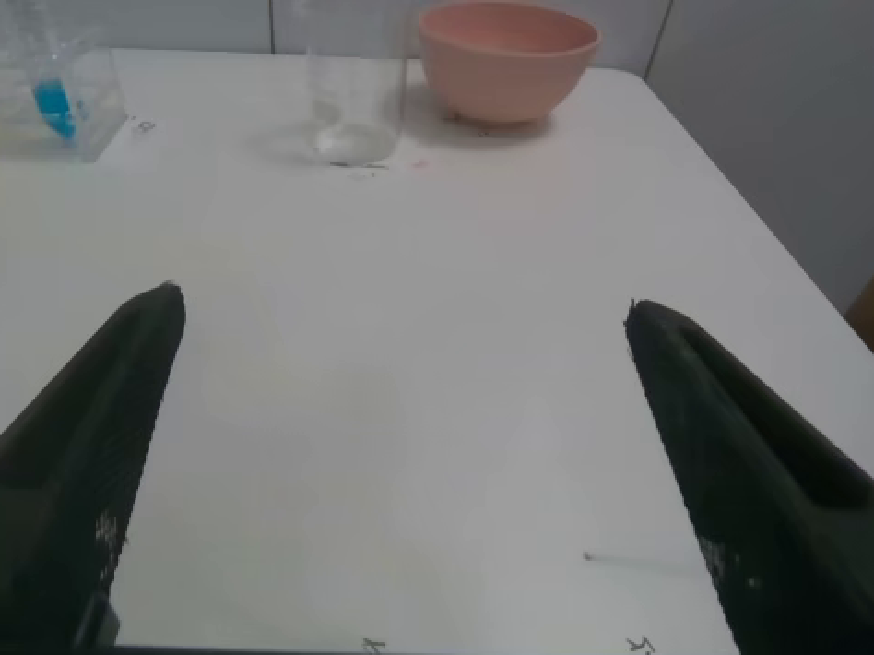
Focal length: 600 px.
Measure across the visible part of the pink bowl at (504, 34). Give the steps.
Real size ≈ 12.7 cm
Edge pixels: (423, 61), (589, 61)
Size in pixels = 589 − 423 = 166 px
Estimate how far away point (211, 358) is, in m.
0.302
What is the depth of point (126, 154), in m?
0.463
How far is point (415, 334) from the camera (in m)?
0.318
